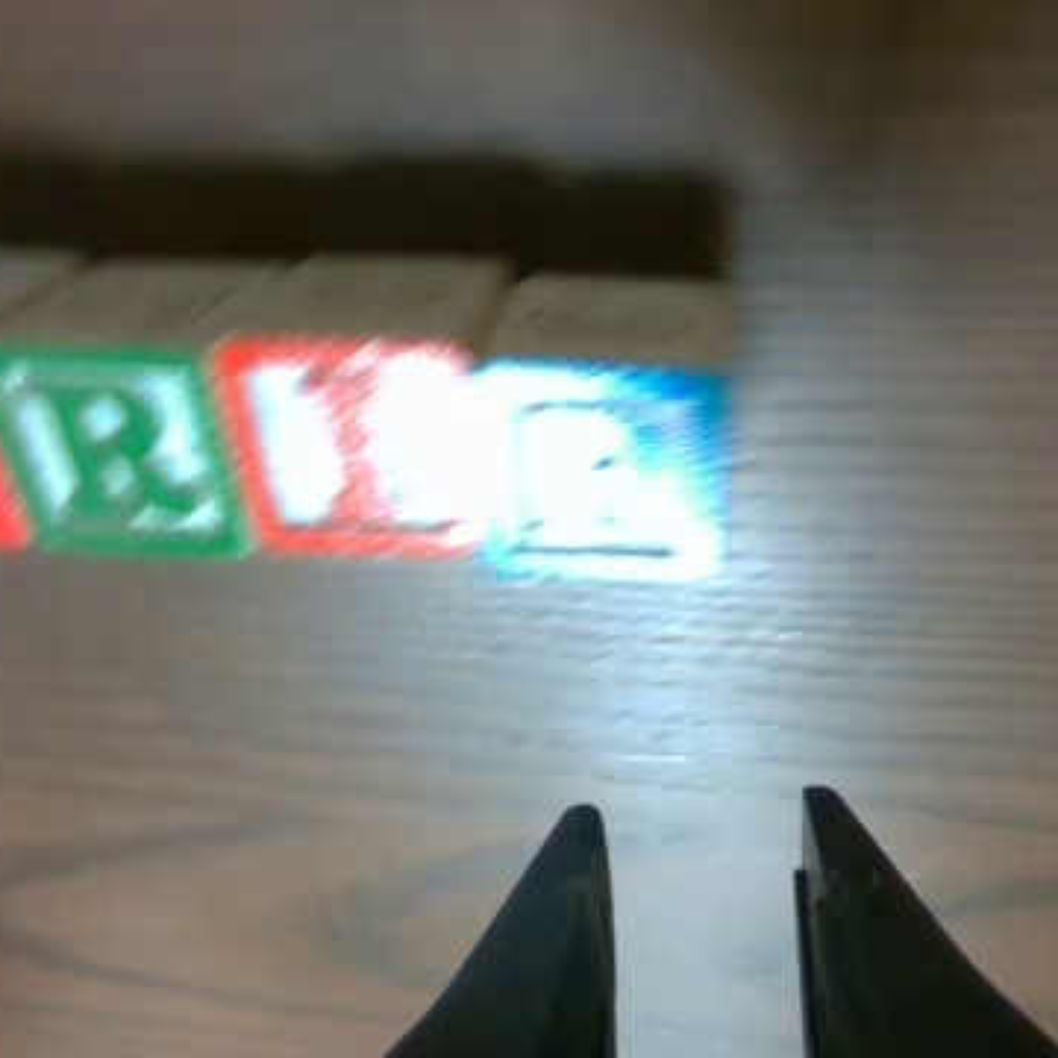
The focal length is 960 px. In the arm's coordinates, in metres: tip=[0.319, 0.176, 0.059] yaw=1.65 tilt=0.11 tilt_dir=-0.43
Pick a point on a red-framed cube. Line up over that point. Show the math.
Red-framed cube: pixel (354, 412)
Where the gripper would land: (700, 524)
Error right in the picture ≈ -0.041 m
Error up in the picture ≈ 0.032 m
Picture right, in the arm's axes = (cos(yaw), sin(yaw)) = (cos(1.65), sin(1.65)) = (-0.079, 0.997)
Picture up, in the arm's axes = (-sin(yaw), cos(yaw)) = (-0.997, -0.079)
Move = error right × picture right + error up × picture up = -0.041 × (-0.079, 0.997) + 0.032 × (-0.997, -0.079) = (-0.029, -0.043) m
New position = tip + move = (0.319, 0.176) + (-0.029, -0.043) = (0.290, 0.133) m
Length of the move = √((-0.029)² + (-0.043)²) = 0.052 m
Already lined up (within 0.02 m)? 0.052 ≥ 0.02, so no
